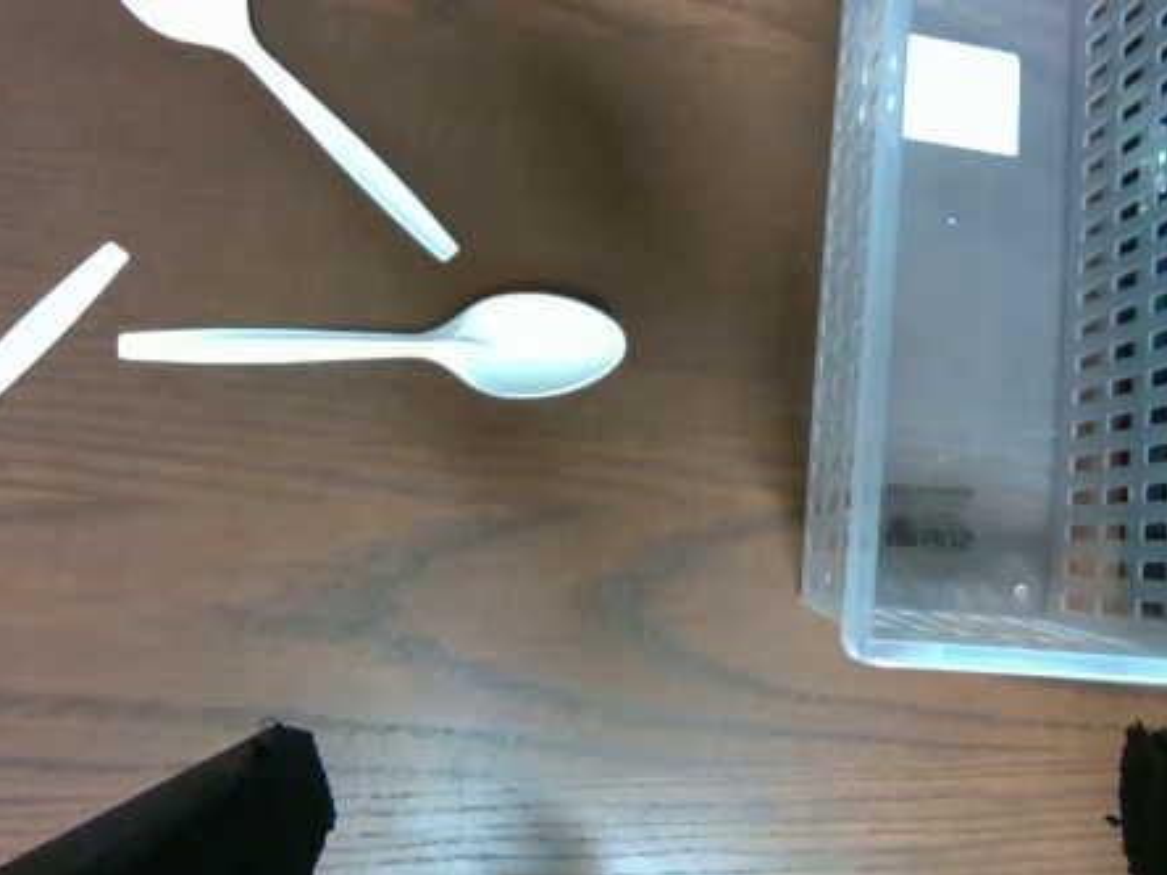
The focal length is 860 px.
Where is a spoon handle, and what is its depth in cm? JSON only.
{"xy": [335, 140], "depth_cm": 29.9}
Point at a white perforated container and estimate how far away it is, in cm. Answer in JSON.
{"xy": [1031, 511], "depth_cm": 34.0}
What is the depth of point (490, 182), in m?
0.31
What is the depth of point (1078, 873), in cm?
33.2
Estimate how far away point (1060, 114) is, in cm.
35.9
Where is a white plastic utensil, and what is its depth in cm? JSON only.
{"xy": [56, 314], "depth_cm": 27.8}
